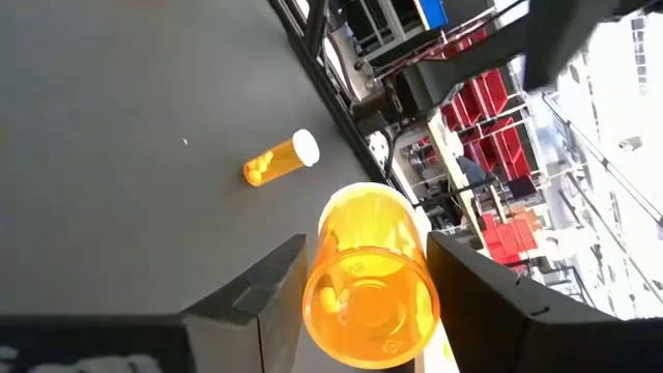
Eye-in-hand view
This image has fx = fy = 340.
(1) Need the closer of the spot at (376, 110) and the spot at (220, 249) to the camera.
Solution: the spot at (220, 249)
(2) Need the closer of the spot at (574, 239) and the spot at (201, 116) to the camera.
Solution: the spot at (201, 116)
(3) Need the closer of the spot at (288, 185) and the spot at (623, 242) to the camera.
Solution: the spot at (288, 185)
